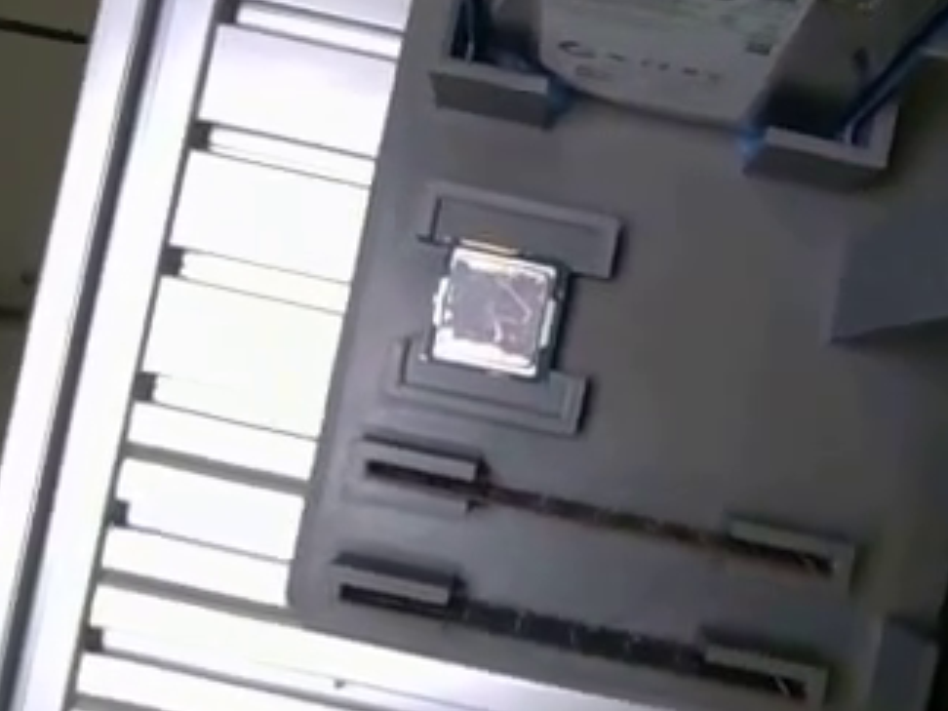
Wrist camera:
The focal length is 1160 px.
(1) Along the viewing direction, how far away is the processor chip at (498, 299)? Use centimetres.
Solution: Maybe 33.5 cm.
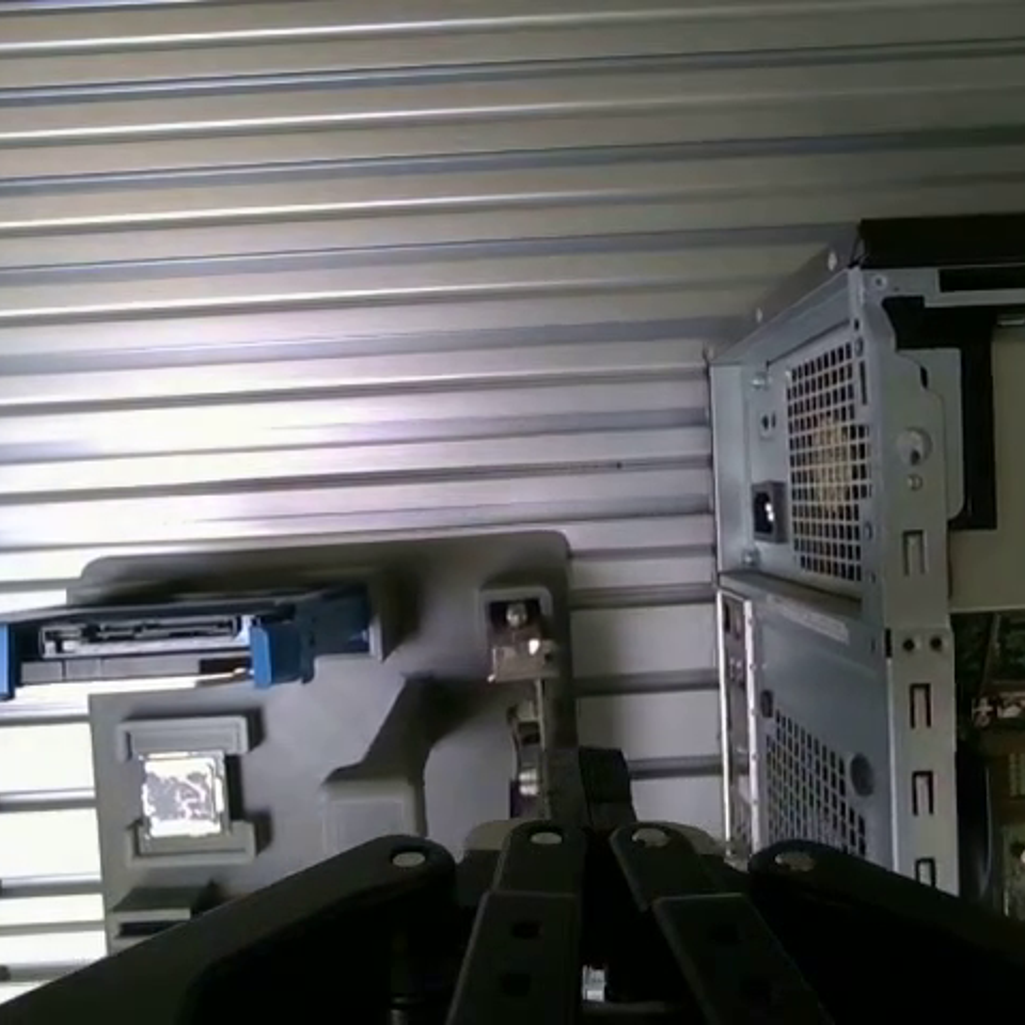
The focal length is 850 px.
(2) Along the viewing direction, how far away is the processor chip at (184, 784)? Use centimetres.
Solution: Maybe 36.3 cm.
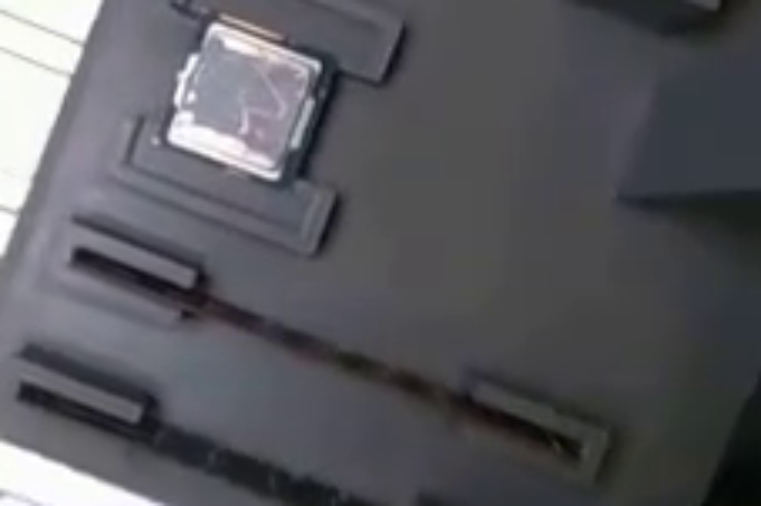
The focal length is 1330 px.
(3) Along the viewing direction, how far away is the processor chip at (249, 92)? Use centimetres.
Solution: Maybe 33.4 cm.
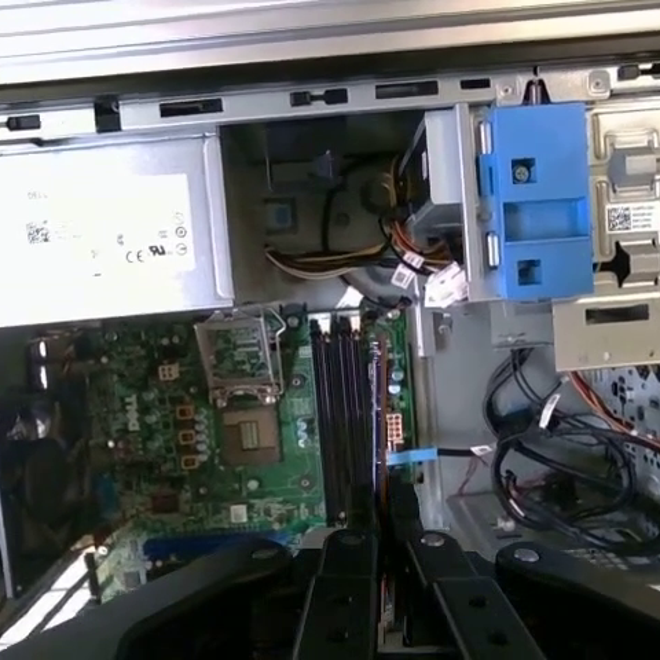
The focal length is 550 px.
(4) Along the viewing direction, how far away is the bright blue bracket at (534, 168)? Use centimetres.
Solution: Maybe 23.1 cm.
